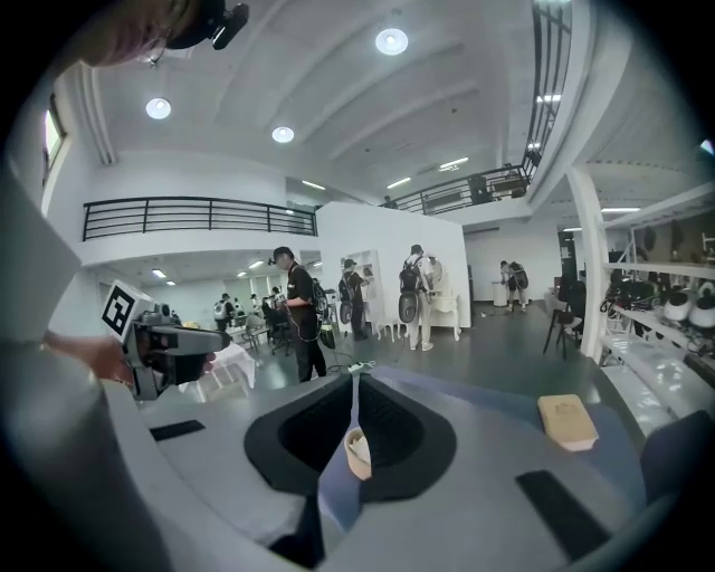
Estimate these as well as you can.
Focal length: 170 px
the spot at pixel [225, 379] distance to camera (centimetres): 135.7
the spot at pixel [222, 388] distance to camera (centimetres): 125.8
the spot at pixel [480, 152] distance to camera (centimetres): 473.1
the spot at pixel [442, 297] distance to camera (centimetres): 281.6
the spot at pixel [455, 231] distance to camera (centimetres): 287.2
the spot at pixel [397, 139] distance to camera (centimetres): 465.1
